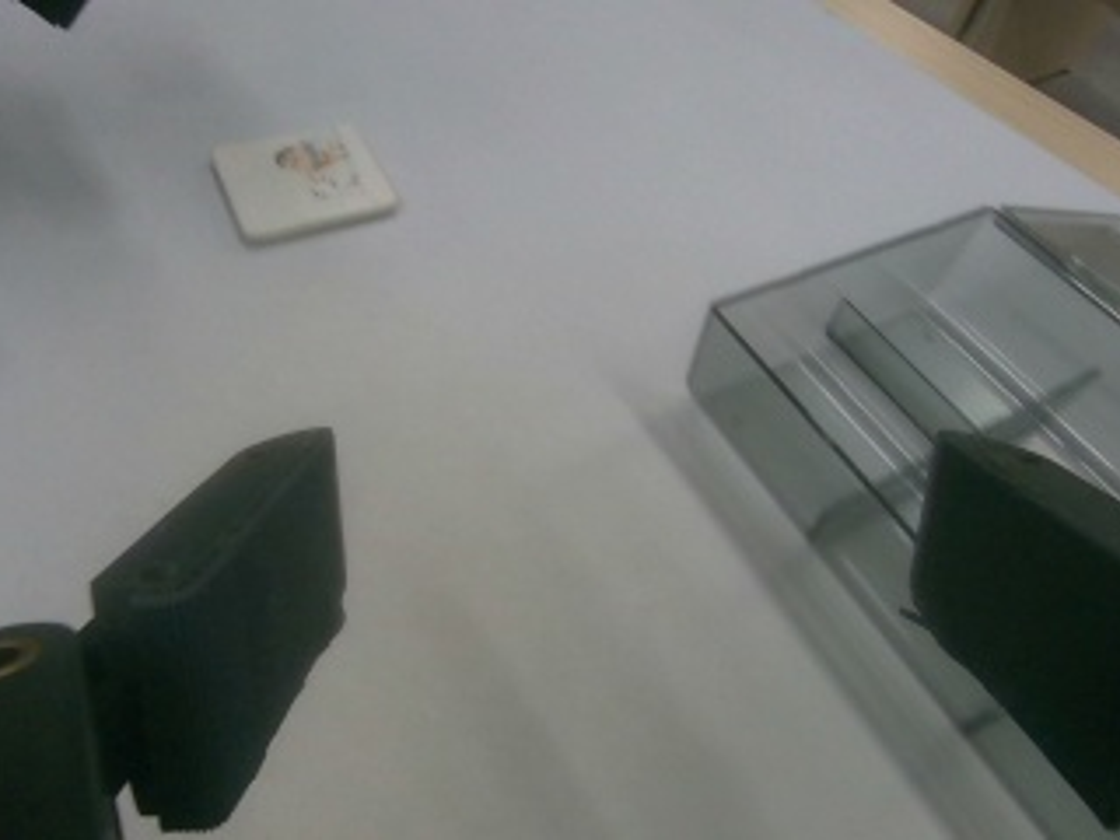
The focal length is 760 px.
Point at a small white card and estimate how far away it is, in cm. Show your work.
Location: (306, 183)
Edge pixels: (227, 196), (375, 167)
Size in the image = √((375 - 227)² + (196 - 167)²) = 151 px
Physical size ≈ 5.7 cm
Distance = focal length · physical size / size in the image = 760 · 5.7 / 151 = 28.7 cm
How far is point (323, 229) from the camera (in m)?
0.284
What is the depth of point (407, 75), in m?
0.354
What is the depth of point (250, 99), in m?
0.328
